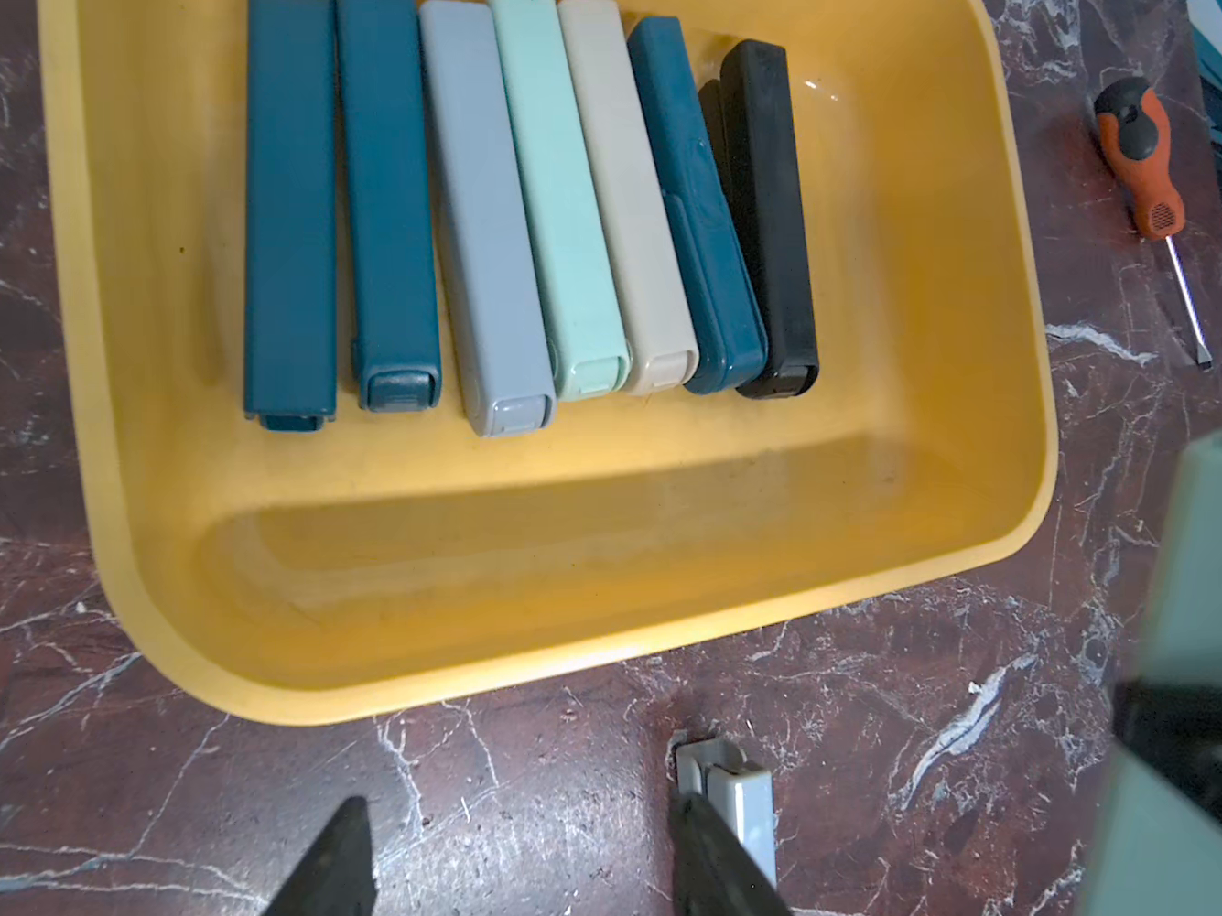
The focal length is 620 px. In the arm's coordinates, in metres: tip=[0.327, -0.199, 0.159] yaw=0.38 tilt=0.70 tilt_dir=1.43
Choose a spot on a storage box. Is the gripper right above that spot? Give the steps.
Storage box: at (502, 572)
Spot straight below the gripper: (418, 712)
Error right in the picture: about 0.048 m
Error up in the picture: about 0.030 m
Picture right, in the arm's axes = (cos(yaw), sin(yaw)) = (cos(0.38), sin(0.38)) = (0.929, 0.371)
Picture up, in the arm's axes = (-sin(yaw), cos(yaw)) = (-0.371, 0.929)
Move = error right * picture right + error up * picture up = 0.048 * (0.929, 0.371) + 0.030 * (-0.371, 0.929) = (0.033, 0.046) m
New position = tip + move = (0.327, -0.199) + (0.033, 0.046) = (0.360, -0.153) m
Distance to move = sqrt(0.033^2 + 0.046^2) = 0.057 m
Lined up (within 0.02 m)? 0.057 >= 0.02, so no
